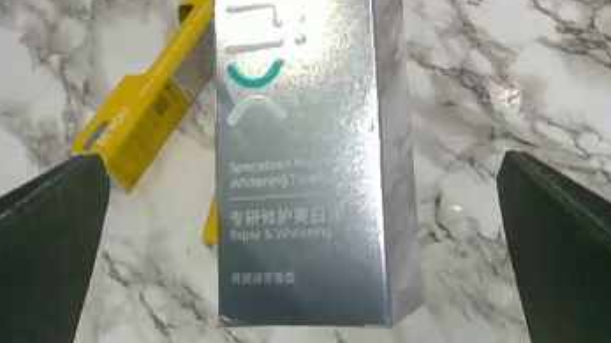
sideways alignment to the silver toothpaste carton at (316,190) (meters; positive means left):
-0.004
